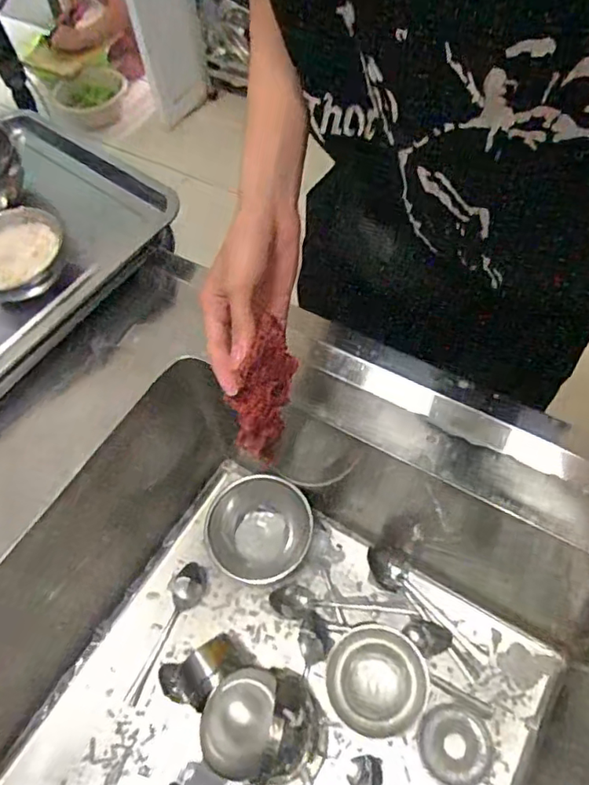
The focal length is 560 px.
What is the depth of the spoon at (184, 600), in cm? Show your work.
Edges: (205, 569), (124, 700)
Actual size across the view ≈ 19.1 cm
Size in the image = √((205 − 124)² + (700 − 569)²) = 154 px
Depth = focal length × actual size ÷ size in the image = 560 × 19.1 ÷ 154 = 69.5 cm
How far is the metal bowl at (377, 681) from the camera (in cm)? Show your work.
Edges: (378, 625), (378, 739)
Actual size across the view ≈ 12.9 cm
Size in the image = 739 − 625 = 114 px
Depth = focal length × actual size ÷ size in the image = 560 × 12.9 ÷ 114 = 63.4 cm
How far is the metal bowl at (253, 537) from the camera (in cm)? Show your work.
Edges: (259, 474), (259, 586)
Actual size across the view ≈ 14.5 cm
Size in the image = 586 − 474 = 112 px
Depth = focal length × actual size ÷ size in the image = 560 × 14.5 ÷ 112 = 72.5 cm
